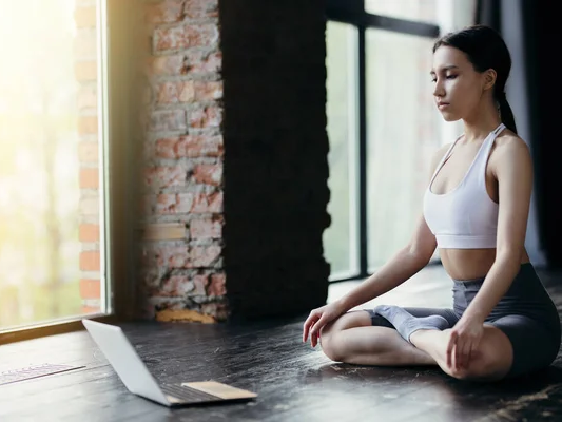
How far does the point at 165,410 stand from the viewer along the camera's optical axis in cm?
220

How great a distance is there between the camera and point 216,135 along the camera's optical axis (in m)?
3.72

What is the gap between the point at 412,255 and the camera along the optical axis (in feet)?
8.97

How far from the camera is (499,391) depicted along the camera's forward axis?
7.66 feet

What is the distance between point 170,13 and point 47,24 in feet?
1.56

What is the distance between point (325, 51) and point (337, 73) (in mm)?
1115

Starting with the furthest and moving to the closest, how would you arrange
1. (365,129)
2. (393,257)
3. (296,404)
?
(365,129) → (393,257) → (296,404)

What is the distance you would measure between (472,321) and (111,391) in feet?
2.89

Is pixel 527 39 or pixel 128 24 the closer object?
pixel 128 24

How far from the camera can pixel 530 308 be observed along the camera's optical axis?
251cm

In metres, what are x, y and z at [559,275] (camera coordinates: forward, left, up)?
(5.49, -1.51, -0.35)

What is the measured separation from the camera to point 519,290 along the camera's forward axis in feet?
8.23

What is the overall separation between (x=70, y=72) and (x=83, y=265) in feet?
2.29

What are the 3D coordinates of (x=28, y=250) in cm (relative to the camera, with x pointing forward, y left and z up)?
(345, 85, -13)

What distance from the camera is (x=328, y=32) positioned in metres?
5.18

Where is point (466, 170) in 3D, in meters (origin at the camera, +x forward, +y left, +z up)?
(2.56, -0.47, 0.10)

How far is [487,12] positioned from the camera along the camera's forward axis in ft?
19.8

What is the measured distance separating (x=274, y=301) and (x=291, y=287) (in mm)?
110

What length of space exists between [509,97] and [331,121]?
54.3 inches

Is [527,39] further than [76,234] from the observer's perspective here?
Yes

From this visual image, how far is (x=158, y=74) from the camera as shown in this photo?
12.5 ft

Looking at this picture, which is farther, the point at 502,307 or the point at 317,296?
the point at 317,296

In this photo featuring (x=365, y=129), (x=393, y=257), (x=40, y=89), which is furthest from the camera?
(x=365, y=129)
